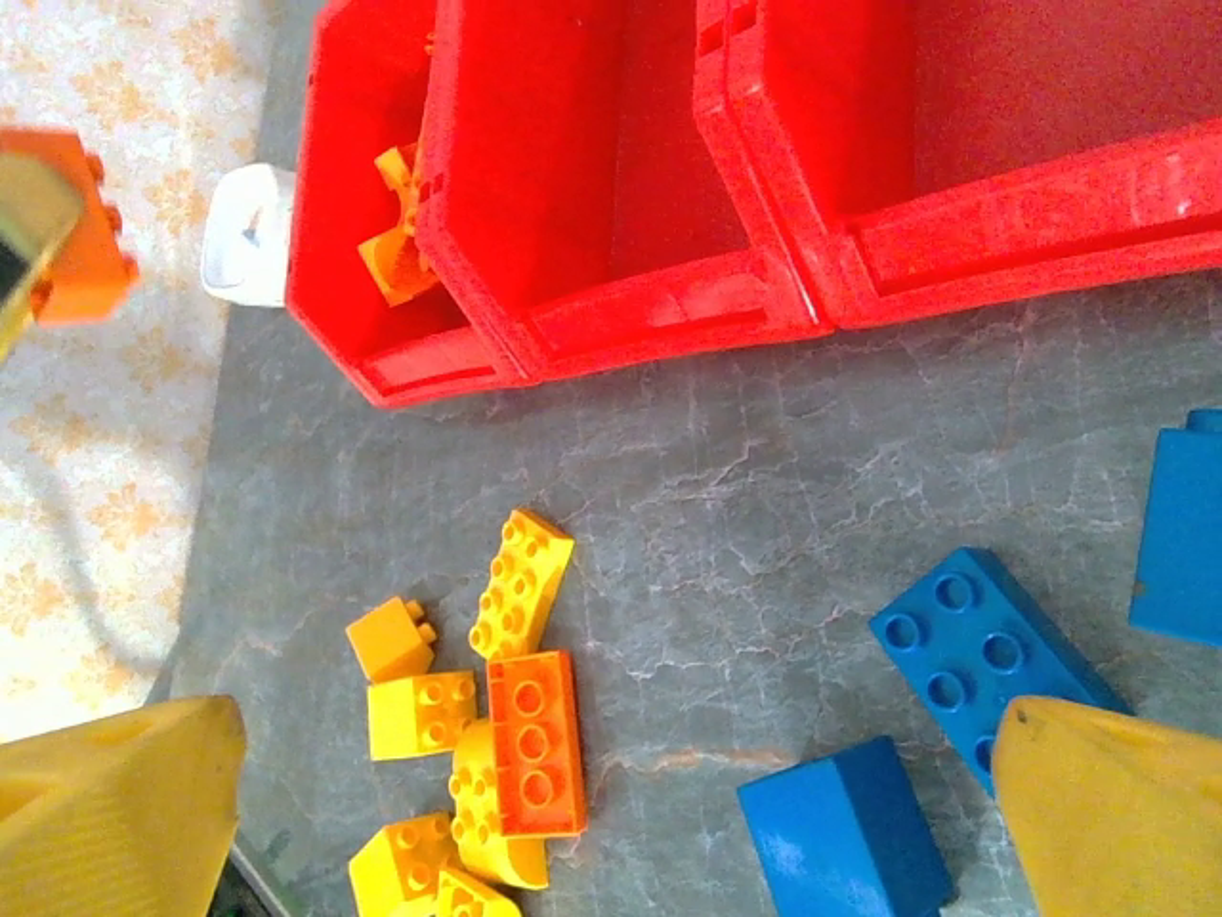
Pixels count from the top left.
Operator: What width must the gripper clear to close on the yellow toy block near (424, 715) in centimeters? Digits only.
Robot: 3.2
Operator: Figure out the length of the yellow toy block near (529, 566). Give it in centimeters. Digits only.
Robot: 5.9
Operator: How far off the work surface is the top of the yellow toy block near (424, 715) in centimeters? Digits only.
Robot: 3.3
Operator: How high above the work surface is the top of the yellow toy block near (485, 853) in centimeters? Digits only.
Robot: 2.3
